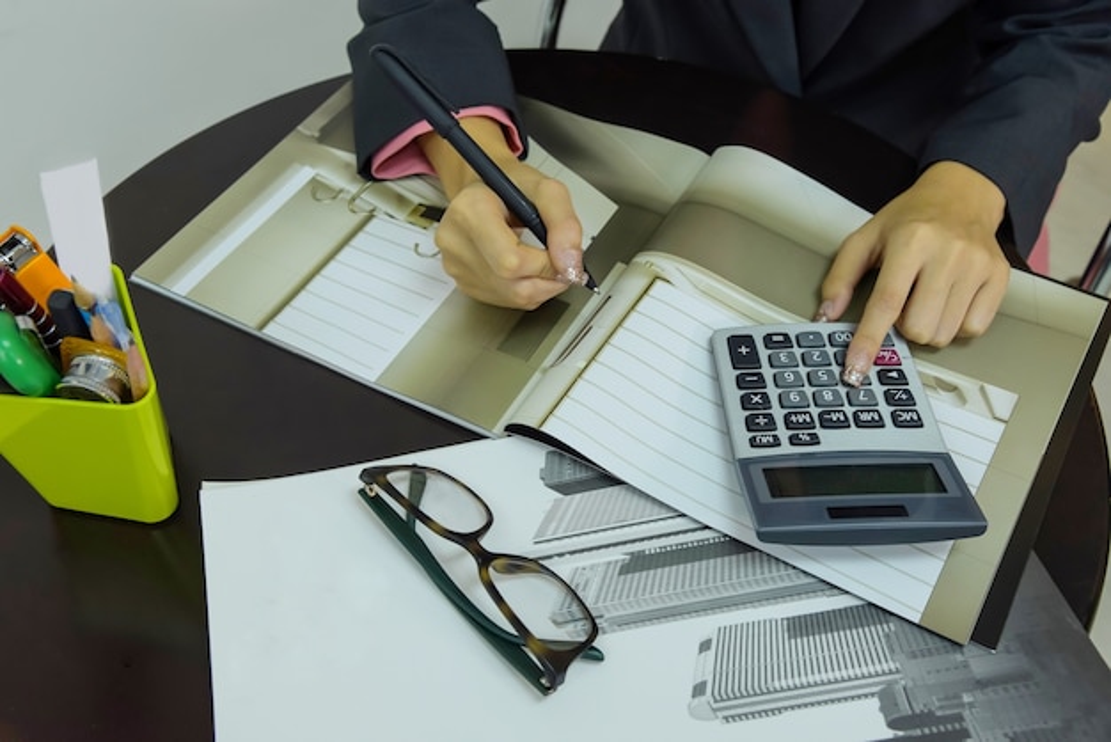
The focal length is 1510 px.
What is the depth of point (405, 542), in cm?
67.0
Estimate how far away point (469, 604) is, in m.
0.650
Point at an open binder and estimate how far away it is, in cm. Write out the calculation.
Position in the image: (639, 331)
Endpoints: (206, 210), (1058, 451)
Apparent size = sqrt((1058 - 206)^2 + (451 - 210)^2) = 885 px
True size: about 44.5 cm
Depth = focal length * true size / apparent size = 1510 * 44.5 / 885 = 75.9 cm
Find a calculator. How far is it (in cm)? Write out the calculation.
Position in the image: (836, 442)
Endpoints: (712, 339), (978, 535)
Apparent size = sqrt((978 - 712)^2 + (535 - 339)^2) = 330 px
True size: about 15.0 cm
Depth = focal length * true size / apparent size = 1510 * 15.0 / 330 = 68.6 cm
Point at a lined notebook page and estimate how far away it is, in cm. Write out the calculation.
Position in the image: (694, 458)
Endpoints: (588, 366), (943, 558)
Apparent size = sqrt((943 - 588)^2 + (558 - 366)^2) = 404 px
True size: about 18.9 cm
Depth = focal length * true size / apparent size = 1510 * 18.9 / 404 = 70.6 cm
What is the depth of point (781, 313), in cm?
75.6
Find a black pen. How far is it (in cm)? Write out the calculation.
Position in the image: (465, 146)
Endpoints: (377, 45), (595, 292)
Apparent size = sqrt((595 - 377)^2 + (292 - 45)^2) = 329 px
True size: about 15.8 cm
Depth = focal length * true size / apparent size = 1510 * 15.8 / 329 = 72.5 cm
